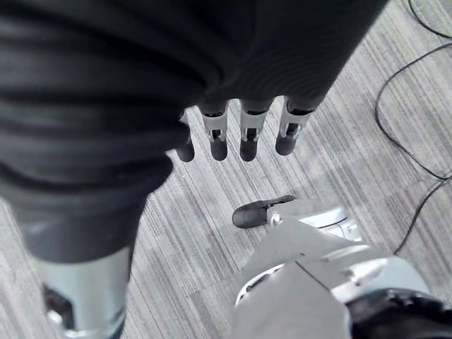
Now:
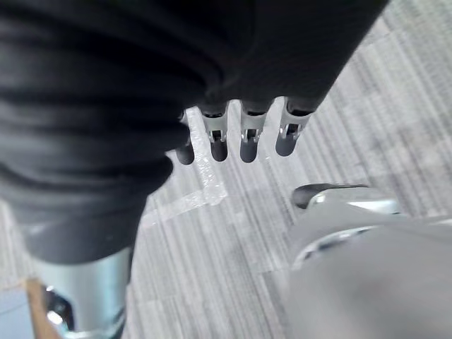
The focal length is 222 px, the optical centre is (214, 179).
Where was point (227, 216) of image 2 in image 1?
[146, 242]
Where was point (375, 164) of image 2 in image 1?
[276, 176]
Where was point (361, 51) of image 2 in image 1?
hidden
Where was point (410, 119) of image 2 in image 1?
hidden
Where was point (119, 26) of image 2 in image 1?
on the gripper
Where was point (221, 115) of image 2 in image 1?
on the gripper
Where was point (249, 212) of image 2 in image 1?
[170, 234]
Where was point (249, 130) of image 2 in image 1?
on the gripper
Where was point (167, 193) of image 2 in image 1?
hidden
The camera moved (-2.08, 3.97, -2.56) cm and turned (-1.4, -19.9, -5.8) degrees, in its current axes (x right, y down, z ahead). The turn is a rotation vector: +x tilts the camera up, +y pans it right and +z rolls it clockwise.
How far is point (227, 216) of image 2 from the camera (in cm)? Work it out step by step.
Same point in image 1: (146, 242)
Lens distortion: small
Corrected for the turn = (146, 242) rotated by (1.4, 19.9, 5.8) degrees = (220, 230)
Disparity in y = 230 - 216 = 14 px
Pixels from centre = 230 - 179 = 51 px
Depth = (focal length * move down - pixels from centre * move ahead) / disparity = (222 * 3.97 - 51 * (-2.56)) / 14 = (881.34 - (-130.56)) / 14 = 1011.9 / 14 = 72.3 cm
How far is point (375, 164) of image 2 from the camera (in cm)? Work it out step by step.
Same point in image 1: (276, 176)
Lens distortion: small
Corrected for the turn = (276, 176) rotated by (1.4, 19.9, 5.8) degrees = (373, 181)
Disparity in y = 181 - 164 = 17 px
Pixels from centre = 181 - 179 = 2 px
Depth = (focal length * move down - pixels from centre * move ahead) / disparity = (222 * 3.97 - 2 * (-2.56)) / 17 = (881.34 - (-5.12)) / 17 = 886.46 / 17 = 52.1 cm
